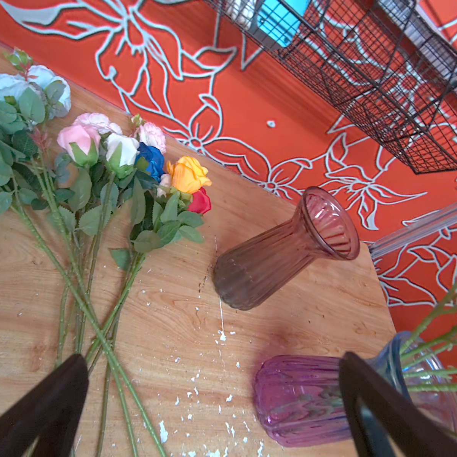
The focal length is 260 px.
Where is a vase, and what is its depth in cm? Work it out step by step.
Position in the image: (259, 265)
Edge pixels: (213, 280), (347, 215)
Apparent size = sqrt((347 - 213)^2 + (280 - 215)^2) = 149 px
Actual size ≈ 22.2 cm
Distance from the camera = focal length * actual size / apparent size = 260 * 22.2 / 149 = 38.7 cm
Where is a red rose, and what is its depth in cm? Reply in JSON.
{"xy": [201, 205], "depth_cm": 44.7}
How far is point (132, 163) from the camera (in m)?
0.393
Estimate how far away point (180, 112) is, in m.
0.552
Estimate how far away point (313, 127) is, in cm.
56.2
